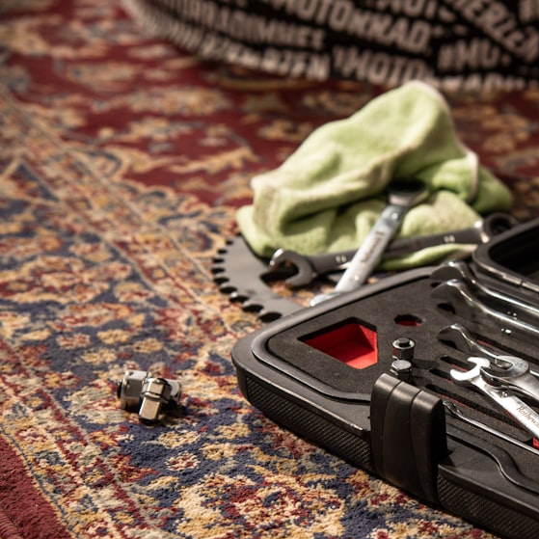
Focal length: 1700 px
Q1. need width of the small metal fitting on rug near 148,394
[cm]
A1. 2.3 centimeters.

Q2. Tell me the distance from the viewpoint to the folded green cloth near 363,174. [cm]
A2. 102.9 centimeters.

